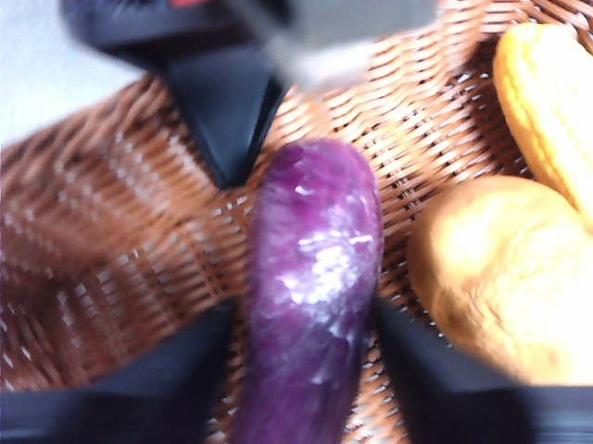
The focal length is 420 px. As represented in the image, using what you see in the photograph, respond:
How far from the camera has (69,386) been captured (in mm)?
167

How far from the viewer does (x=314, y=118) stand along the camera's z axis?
188mm

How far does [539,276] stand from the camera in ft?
0.434

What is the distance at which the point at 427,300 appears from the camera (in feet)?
0.506

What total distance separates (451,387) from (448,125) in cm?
15.0

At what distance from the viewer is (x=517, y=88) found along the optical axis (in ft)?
0.558

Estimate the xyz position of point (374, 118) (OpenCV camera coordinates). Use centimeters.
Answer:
(3.3, -4.8, 19.4)

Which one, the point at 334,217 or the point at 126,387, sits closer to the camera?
the point at 126,387

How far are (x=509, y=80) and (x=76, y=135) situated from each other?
0.169m

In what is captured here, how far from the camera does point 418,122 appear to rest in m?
0.194

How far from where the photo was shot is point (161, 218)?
0.190 meters

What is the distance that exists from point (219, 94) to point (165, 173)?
4.6 centimetres

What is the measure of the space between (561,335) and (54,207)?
0.606ft

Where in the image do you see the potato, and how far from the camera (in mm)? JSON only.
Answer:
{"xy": [500, 277], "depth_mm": 135}

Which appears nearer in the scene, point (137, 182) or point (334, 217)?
point (334, 217)

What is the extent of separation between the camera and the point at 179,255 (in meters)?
0.192

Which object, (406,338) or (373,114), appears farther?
(373,114)

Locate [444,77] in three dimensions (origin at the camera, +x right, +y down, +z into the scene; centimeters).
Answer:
(6.5, -6.7, 19.4)
